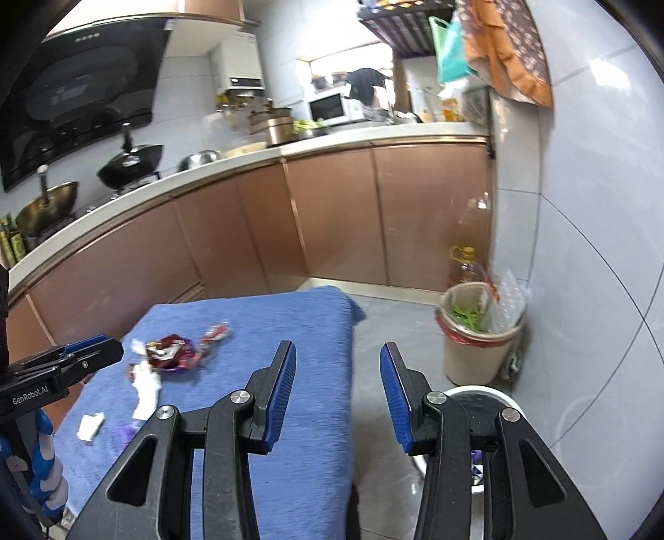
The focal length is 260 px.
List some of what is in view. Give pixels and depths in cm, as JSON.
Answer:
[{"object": "white-rimmed bin", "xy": [483, 391], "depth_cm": 46.1}, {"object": "beige bin", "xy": [477, 345], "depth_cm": 59.7}]

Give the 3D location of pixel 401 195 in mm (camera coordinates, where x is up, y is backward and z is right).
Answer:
(350, -957, 252)

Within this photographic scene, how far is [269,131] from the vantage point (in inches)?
51.19

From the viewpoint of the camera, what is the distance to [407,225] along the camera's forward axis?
3.321ft

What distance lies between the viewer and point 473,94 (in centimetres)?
50.8

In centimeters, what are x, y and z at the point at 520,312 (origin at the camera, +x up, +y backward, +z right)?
(-7.6, -55.1, 48.1)

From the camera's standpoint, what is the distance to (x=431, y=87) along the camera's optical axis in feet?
3.417

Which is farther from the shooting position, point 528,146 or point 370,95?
point 370,95

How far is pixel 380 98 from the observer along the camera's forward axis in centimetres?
110.3

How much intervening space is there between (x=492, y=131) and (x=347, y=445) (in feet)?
2.711

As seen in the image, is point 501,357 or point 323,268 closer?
point 501,357

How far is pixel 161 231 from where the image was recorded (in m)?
0.668

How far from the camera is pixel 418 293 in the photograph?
3.801ft

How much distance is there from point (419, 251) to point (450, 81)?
0.696 metres

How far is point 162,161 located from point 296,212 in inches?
33.06

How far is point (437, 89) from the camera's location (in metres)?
1.031

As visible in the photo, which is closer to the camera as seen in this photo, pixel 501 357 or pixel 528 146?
pixel 528 146

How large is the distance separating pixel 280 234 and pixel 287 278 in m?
0.228
